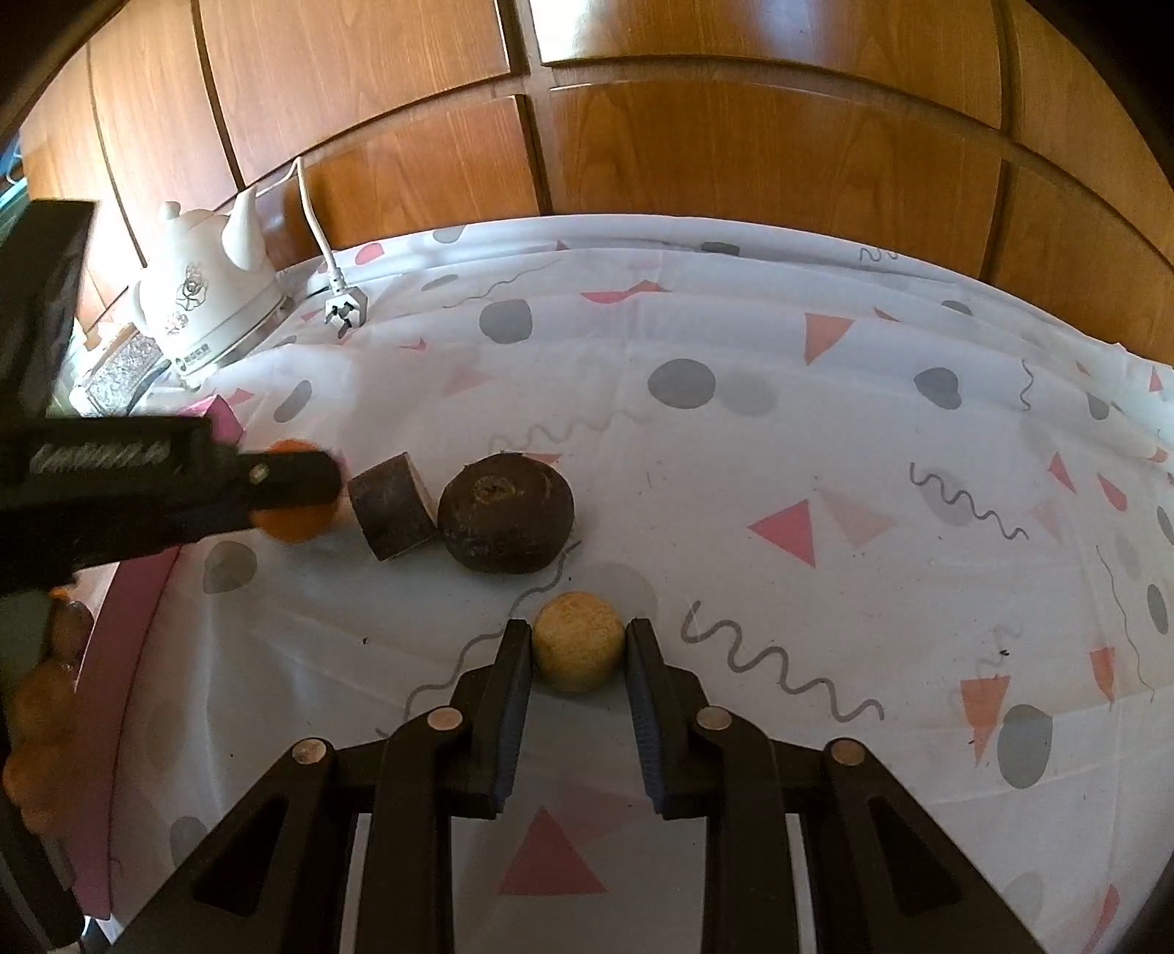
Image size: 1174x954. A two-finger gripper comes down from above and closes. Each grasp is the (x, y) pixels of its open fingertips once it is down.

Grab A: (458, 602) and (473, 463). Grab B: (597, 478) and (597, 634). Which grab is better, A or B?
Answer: A

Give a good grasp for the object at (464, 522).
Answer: [[354, 545], [593, 498]]

